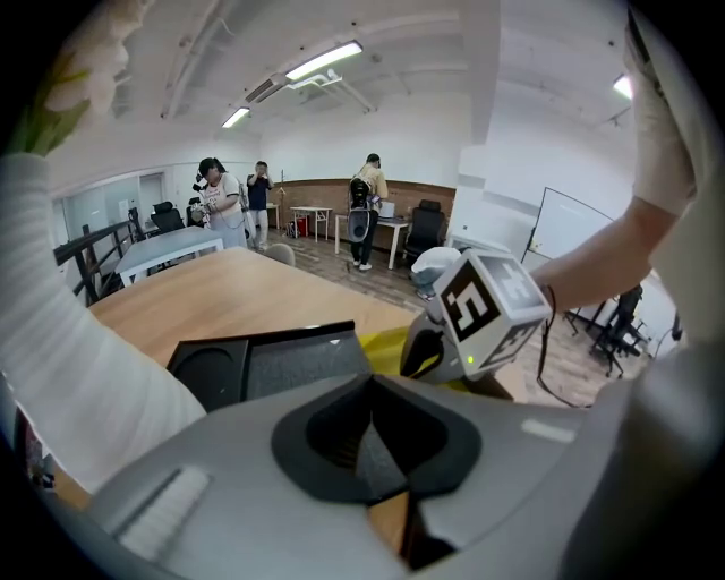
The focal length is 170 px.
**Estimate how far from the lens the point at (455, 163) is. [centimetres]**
Approx. 219.3 centimetres.

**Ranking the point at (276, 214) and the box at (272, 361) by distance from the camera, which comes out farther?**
The point at (276, 214).

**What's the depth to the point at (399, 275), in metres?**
Approx. 2.538 metres.

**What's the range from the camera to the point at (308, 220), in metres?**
Approx. 4.069 metres.

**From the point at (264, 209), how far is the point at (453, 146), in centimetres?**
Approx. 354.4 centimetres.

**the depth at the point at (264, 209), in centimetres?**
Approx. 287.6 centimetres.

